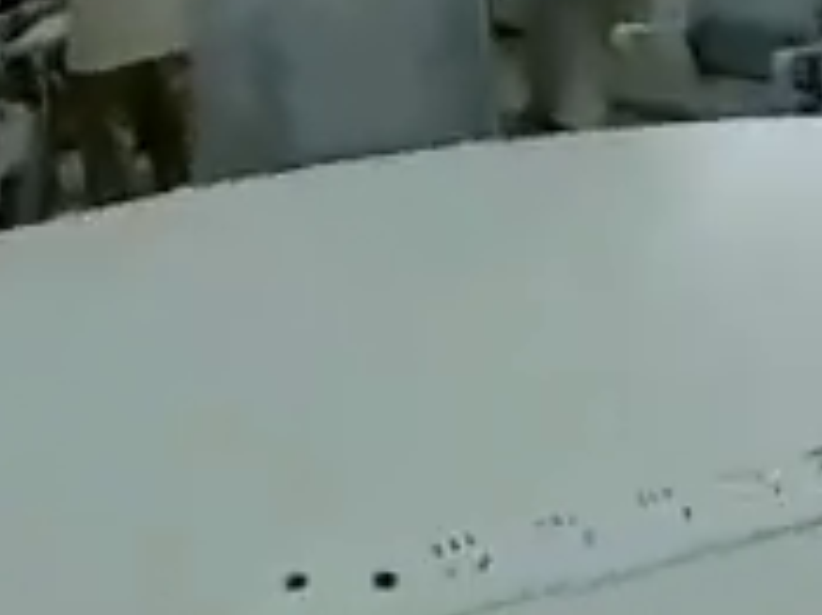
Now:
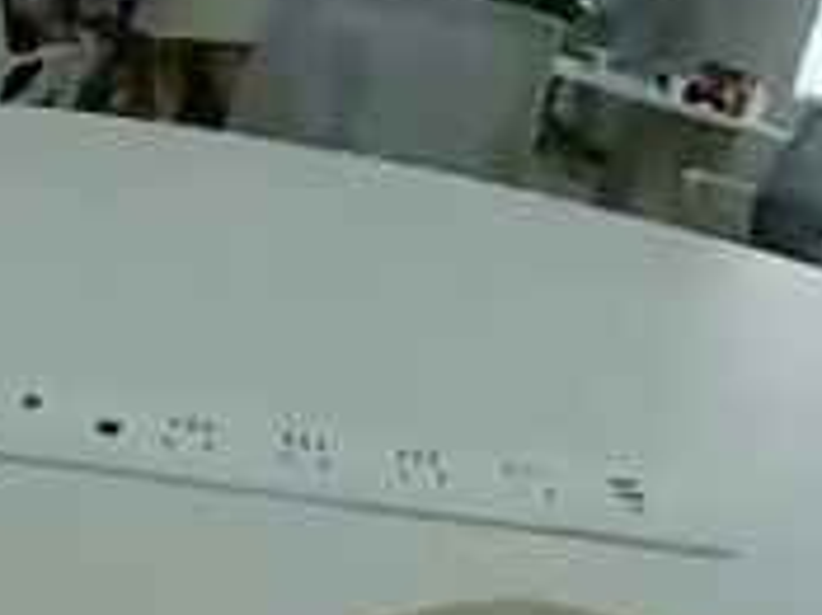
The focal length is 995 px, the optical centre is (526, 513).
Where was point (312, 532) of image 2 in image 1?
[615, 614]
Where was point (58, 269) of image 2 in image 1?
[197, 414]
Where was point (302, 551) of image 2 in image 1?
out of view
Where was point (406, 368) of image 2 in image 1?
[575, 400]
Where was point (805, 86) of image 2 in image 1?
out of view
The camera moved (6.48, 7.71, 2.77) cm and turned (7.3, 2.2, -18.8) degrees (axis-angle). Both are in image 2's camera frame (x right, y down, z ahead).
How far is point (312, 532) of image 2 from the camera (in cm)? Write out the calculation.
Match in image 1: (615, 614)
Lens distortion: small
Without the rotation = (615, 614) rotated by (-7.3, -2.2, 18.8) degrees = (520, 760)
Disparity in y = 760 − 532 = 228 px
Pixels from centre = 760 − 513 = 247 px
Depth = (focal length × move down − pixels from centre × move ahead) / disparity = (995 × 7.71 − 247 × 2.77) / 228 = (7671.45 − 684.19) / 228 = 6987.26 / 228 = 30.6 cm
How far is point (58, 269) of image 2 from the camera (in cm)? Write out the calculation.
Match in image 1: (197, 414)
Lens distortion: too large to triangulate
Estimated depth ≈ 43.7 cm
